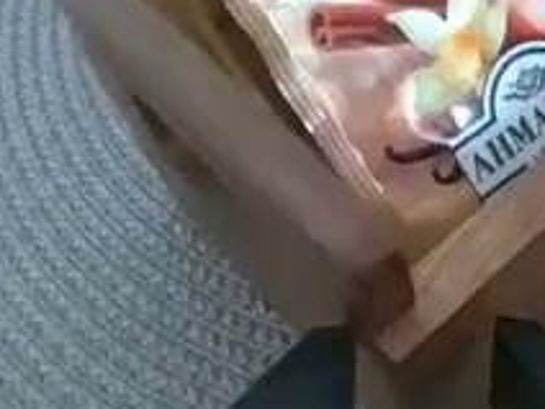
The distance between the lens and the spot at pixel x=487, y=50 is 12.3 centimetres.
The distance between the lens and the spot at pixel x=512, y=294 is 11.1 centimetres.
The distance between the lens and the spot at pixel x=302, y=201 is 10.5 centimetres.
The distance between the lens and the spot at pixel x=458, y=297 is 10.3 centimetres.
